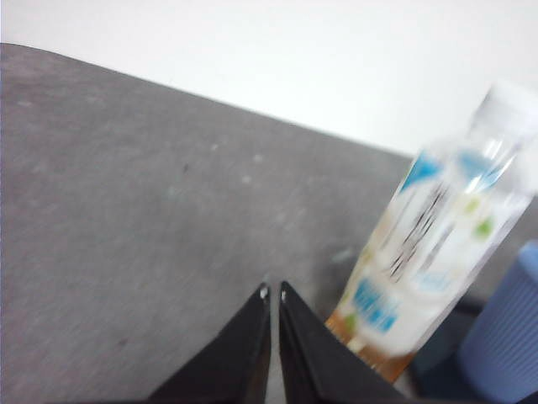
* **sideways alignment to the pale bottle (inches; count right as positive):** +3.4
